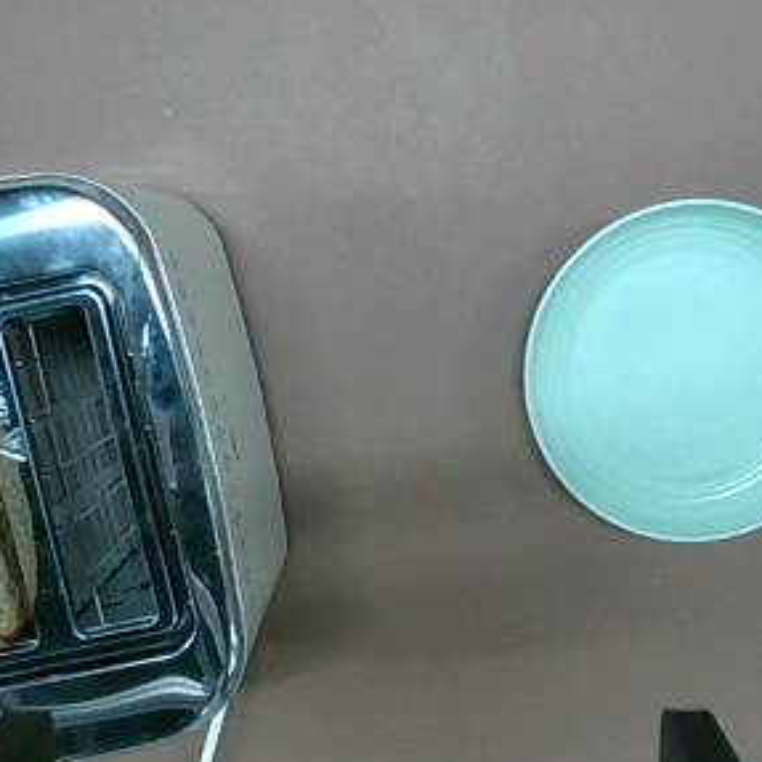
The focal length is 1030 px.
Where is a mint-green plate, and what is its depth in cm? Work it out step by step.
Pixel: (694, 375)
Edges: (695, 200), (695, 542)
Size in the image = 542 - 200 = 342 px
Actual size ≈ 20.0 cm
Distance = focal length × actual size / size in the image = 1030 × 20.0 / 342 = 60.2 cm
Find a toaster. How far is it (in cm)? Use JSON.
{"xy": [181, 442], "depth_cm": 42.7}
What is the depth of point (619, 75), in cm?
59.3
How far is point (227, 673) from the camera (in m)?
0.44
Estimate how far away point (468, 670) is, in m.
0.63
